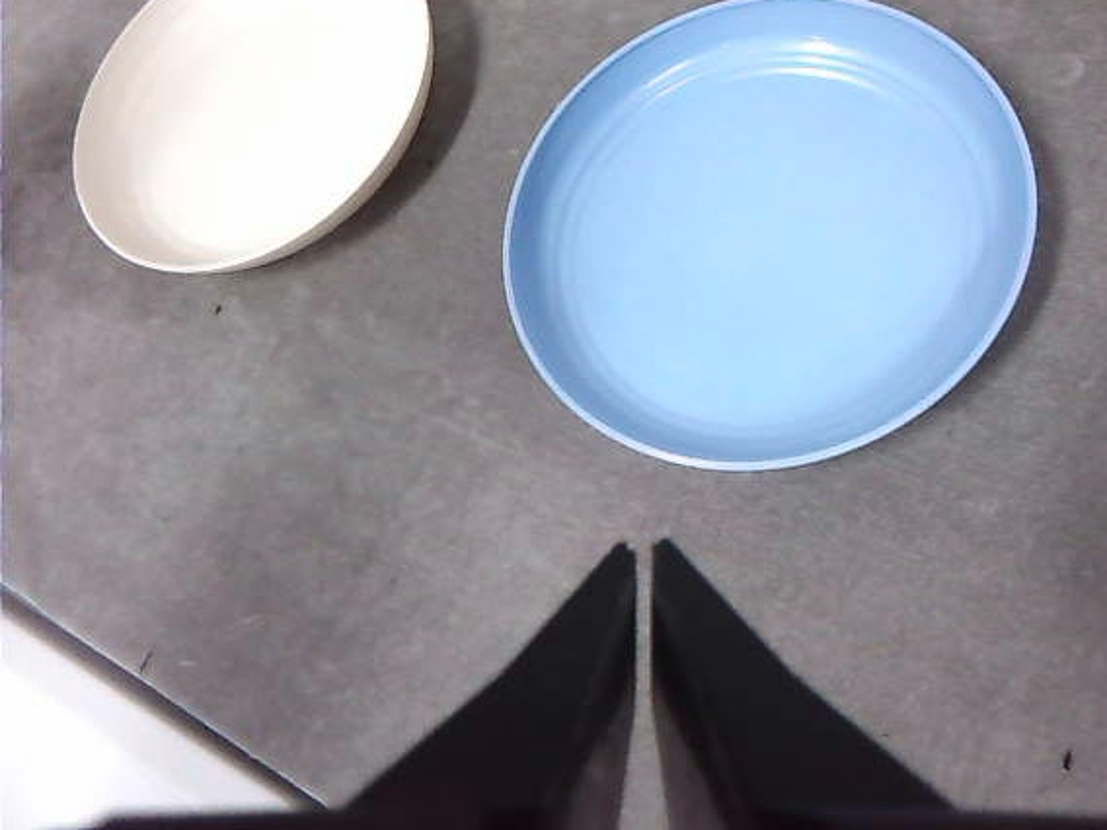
### For this image, determine the depth of the white plate seen at (254, 90).
around 45.4 centimetres

### the blue plate seen at (772, 226), width
around 19.9 centimetres

### please estimate depth for the blue plate seen at (772, 226)
around 35.3 centimetres

